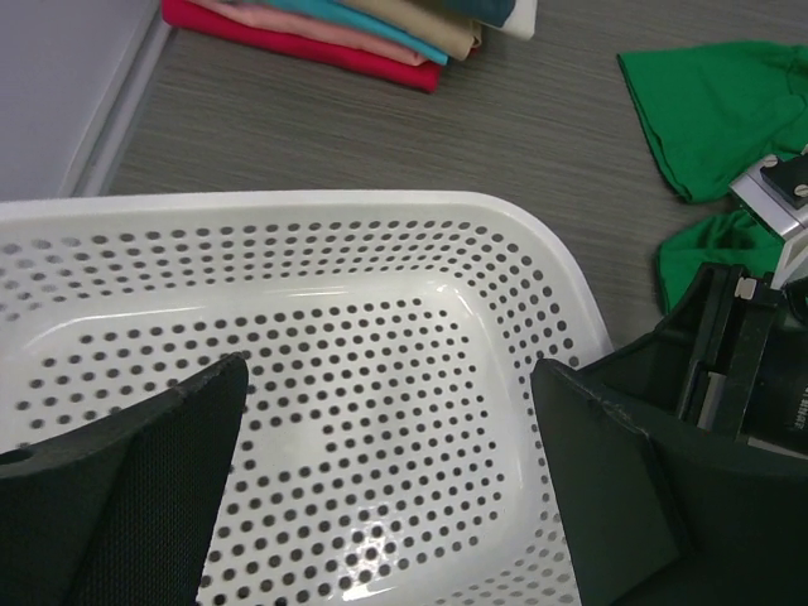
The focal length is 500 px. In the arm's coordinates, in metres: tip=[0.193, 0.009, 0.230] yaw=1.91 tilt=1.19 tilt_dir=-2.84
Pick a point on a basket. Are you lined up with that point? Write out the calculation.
Basket: at (317, 203)
Where the gripper would land, going straight down: (369, 418)
Offset right in the image ≈ -0.032 m
Offset up in the image ≈ 0.099 m
Image right, in the arm's axes = (cos(yaw), sin(yaw)) = (cos(1.91), sin(1.91)) = (-0.333, 0.943)
Image up, in the arm's axes = (-sin(yaw), cos(yaw)) = (-0.943, -0.333)
Move = offset right * image right + offset up * image up = -0.032 * (-0.333, 0.943) + 0.099 * (-0.943, -0.333) = (-0.083, -0.063) m
New position = tip + move = (0.193, 0.009) + (-0.083, -0.063) = (0.110, -0.054) m
Length of the move = sqrt((-0.083)^2 + (-0.063)^2) = 0.104 m
Lined up (within 0.02 m)? 0.104 >= 0.02, so no
